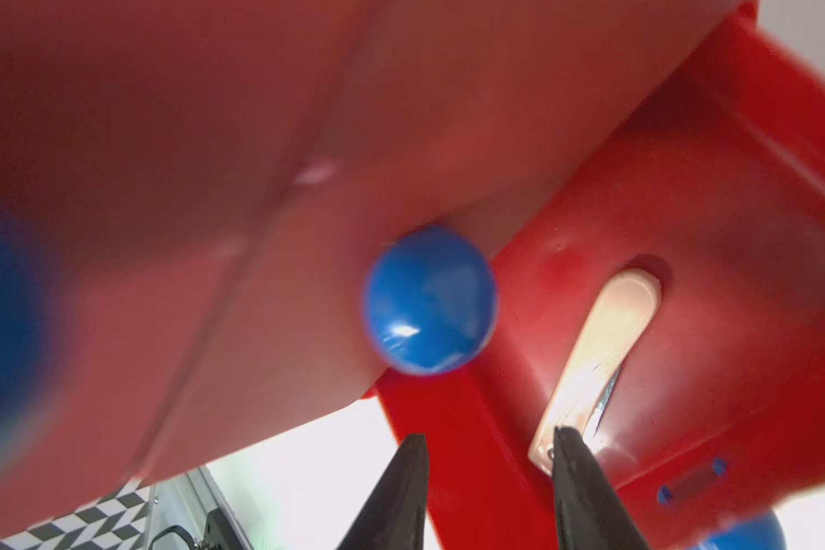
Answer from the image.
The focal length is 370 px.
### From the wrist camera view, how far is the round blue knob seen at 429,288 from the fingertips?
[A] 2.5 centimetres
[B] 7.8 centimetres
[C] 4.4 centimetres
C

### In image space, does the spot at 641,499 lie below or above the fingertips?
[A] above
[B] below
B

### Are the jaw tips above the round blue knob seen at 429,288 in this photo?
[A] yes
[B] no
B

